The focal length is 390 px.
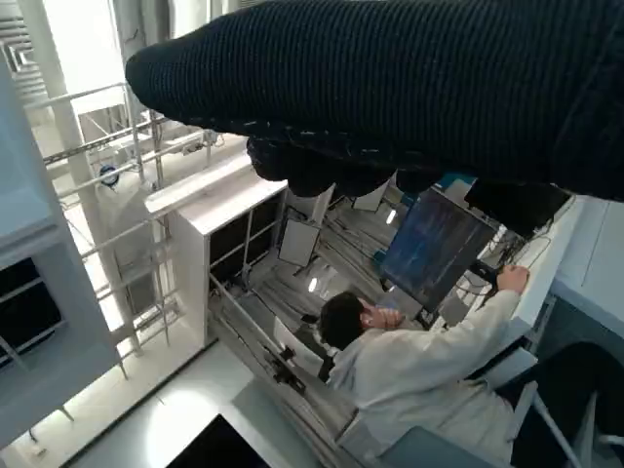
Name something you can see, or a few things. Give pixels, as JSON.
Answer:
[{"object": "person", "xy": [409, 361]}]

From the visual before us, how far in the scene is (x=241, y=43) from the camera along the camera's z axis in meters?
0.070

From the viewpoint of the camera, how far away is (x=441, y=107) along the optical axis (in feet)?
0.193

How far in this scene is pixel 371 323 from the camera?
1.330 meters
